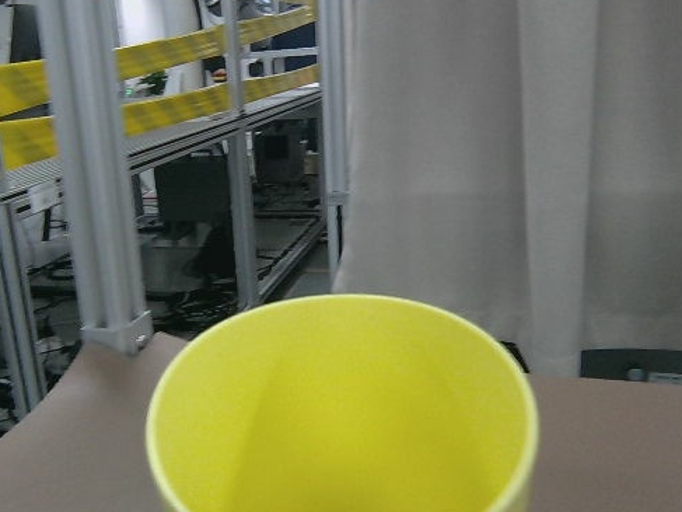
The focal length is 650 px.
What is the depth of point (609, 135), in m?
0.888
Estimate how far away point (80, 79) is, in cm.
39.0
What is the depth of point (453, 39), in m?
0.929
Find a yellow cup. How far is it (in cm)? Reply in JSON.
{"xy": [335, 428], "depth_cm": 16.1}
